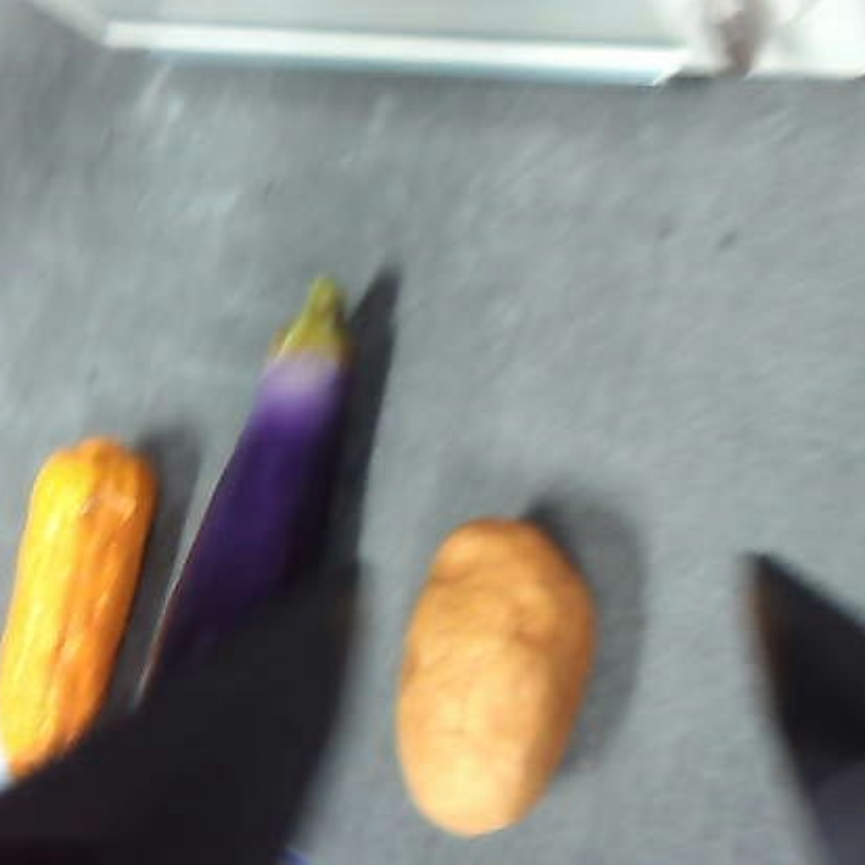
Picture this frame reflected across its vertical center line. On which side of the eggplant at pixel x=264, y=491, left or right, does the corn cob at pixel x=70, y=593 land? right
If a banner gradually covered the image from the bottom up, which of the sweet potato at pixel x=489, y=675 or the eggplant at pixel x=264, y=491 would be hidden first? the sweet potato
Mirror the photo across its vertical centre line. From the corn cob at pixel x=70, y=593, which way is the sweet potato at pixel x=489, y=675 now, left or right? left
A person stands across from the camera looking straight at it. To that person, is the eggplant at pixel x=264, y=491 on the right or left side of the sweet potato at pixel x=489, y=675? right
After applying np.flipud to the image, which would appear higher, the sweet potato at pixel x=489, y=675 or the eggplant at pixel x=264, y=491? the sweet potato
